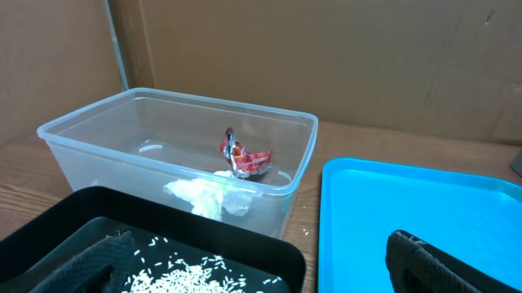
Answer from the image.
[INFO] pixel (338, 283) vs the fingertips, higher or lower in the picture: lower
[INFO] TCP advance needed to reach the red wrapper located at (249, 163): 22.9 cm
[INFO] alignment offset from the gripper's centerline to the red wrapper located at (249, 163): 1.6 cm to the left / 9.9 cm down
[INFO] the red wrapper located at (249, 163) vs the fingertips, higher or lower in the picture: higher
